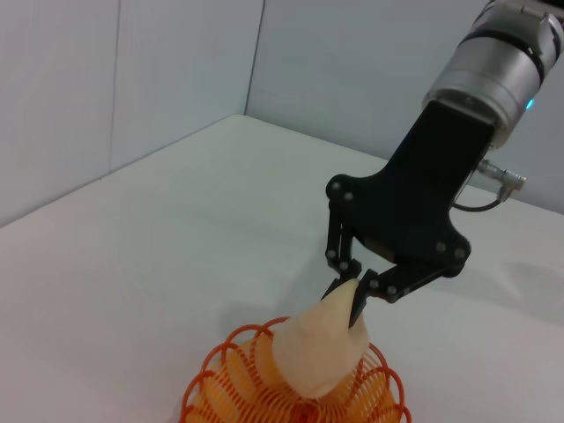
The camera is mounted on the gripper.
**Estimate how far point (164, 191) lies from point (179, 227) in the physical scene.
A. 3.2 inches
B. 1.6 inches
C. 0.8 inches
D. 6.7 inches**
A

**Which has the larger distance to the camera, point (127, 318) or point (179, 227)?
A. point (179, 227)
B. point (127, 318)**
A

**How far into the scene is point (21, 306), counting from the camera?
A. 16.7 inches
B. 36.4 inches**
A

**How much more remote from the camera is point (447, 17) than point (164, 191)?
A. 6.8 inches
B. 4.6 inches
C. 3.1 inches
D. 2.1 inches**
A

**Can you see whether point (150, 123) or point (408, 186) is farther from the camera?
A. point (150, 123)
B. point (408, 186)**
A

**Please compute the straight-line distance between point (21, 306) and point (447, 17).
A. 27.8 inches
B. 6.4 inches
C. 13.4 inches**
A

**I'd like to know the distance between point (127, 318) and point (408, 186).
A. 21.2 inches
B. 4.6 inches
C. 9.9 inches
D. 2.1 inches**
C

